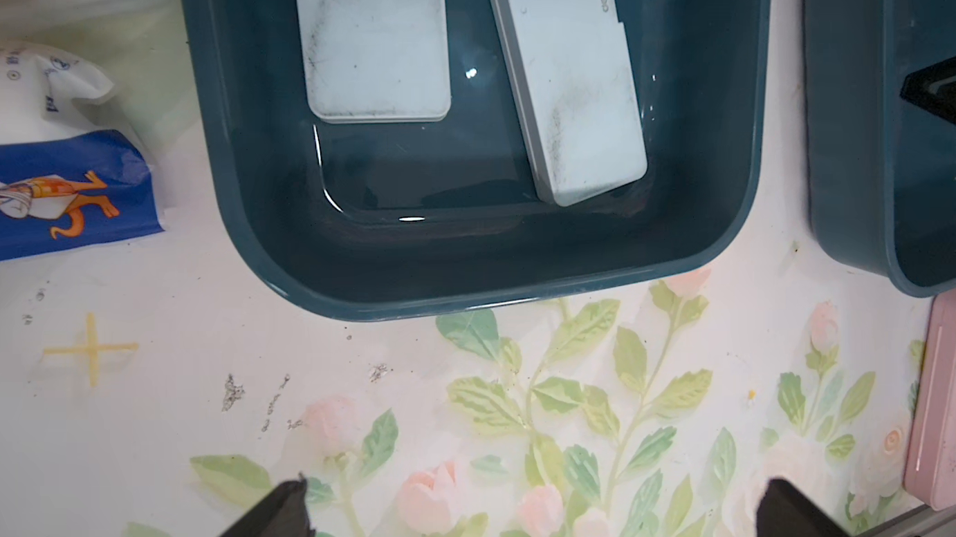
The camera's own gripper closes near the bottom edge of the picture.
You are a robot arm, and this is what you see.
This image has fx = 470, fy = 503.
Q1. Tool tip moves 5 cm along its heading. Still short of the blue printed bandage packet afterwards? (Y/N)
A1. Y

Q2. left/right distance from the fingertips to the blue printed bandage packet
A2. 19.7 cm to the left, roughly.

